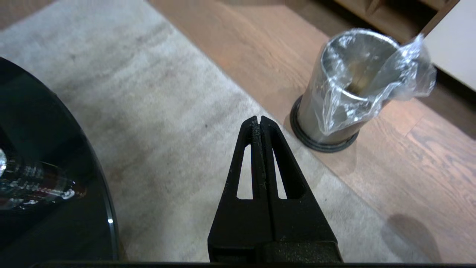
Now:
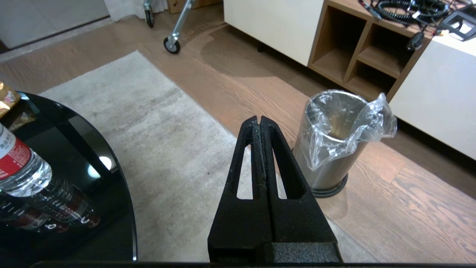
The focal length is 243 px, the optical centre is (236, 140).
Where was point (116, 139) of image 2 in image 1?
[101, 87]
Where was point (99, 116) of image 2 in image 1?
[79, 59]
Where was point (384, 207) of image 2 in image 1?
[395, 162]
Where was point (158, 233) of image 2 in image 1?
[156, 191]
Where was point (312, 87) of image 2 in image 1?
[328, 20]
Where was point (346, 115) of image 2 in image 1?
[369, 61]
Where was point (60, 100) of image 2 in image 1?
[29, 39]
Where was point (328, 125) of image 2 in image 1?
[347, 78]
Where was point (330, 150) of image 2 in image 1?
[348, 111]
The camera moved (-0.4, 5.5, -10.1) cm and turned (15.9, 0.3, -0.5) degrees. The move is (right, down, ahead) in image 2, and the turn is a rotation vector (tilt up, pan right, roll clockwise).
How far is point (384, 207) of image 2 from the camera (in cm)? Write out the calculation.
Match in image 1: (395, 162)
Lens distortion: small
With the camera's turn undone = (395, 162) rotated by (-15.9, -0.3, 0.5) degrees = (403, 235)
Shift in y = 235 - 207 = 28 px
Pixels from centre = 235 - 140 = 95 px
Depth = (focal length * move down - pixels from centre * move ahead) / shift = (243 * 5.5 - 95 * (-10.1)) / 28 = (1336.5 - (-959.5)) / 28 = 2296 / 28 = 82.0 cm
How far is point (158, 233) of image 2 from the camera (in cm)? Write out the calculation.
Match in image 1: (156, 191)
Lens distortion: small
With the camera's turn undone = (156, 191) rotated by (-15.9, -0.3, 0.5) degrees = (145, 267)
Shift in y = 267 - 233 = 34 px
Pixels from centre = 267 - 140 = 127 px
Depth = (focal length * move down - pixels from centre * move ahead) / shift = (243 * 5.5 - 127 * (-10.1)) / 34 = (1336.5 - (-1282.7)) / 34 = 2619.2 / 34 = 77.0 cm
